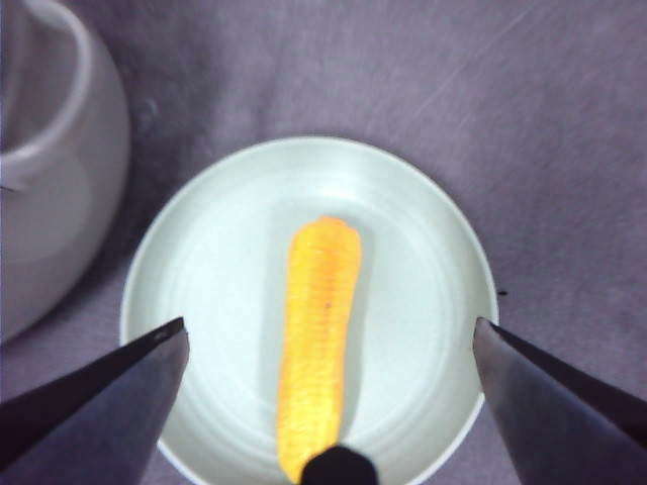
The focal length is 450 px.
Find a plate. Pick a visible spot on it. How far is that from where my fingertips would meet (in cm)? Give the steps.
Where the fingertips would meet: pixel (331, 329), depth: about 13.4 cm
Plate: pixel (212, 283), depth: about 26.8 cm
Ahead = object depth - fingertip depth = 26.8 - 13.4 = 13.4 cm
Right of the fingertips: about -7.0 cm
Down from the fingertips: about -0.1 cm
Total distance = sqrt(ahead^2 + right^2 + down^2) = sqrt(13.4^2 + (-7.0)^2 + (-0.1)^2) = 15.1 cm
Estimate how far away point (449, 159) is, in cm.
28.7
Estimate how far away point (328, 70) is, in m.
0.303
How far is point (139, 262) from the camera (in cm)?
24.8
